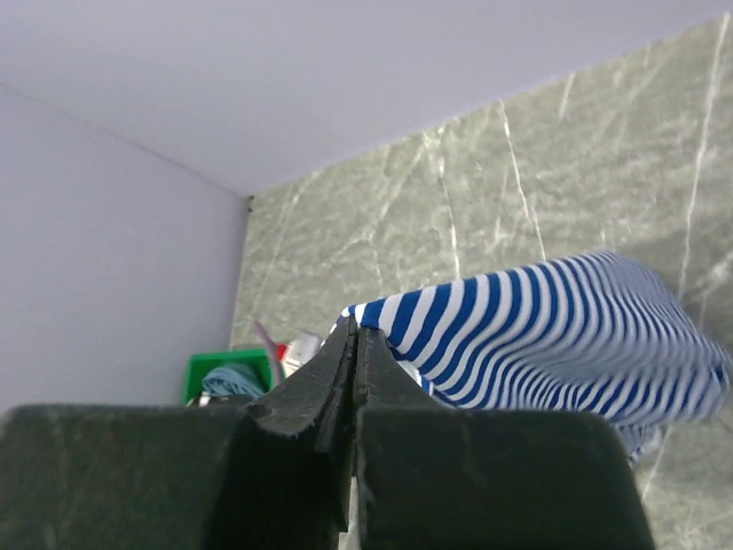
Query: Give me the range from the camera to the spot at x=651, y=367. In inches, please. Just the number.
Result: 10.1
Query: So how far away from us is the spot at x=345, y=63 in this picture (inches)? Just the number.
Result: 22.3
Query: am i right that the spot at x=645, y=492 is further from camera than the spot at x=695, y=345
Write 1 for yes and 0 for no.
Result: 1
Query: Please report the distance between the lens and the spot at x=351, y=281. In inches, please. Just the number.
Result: 27.0
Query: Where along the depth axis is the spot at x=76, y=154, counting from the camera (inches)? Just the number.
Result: 28.4
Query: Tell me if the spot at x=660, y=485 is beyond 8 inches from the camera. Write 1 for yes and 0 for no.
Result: 1
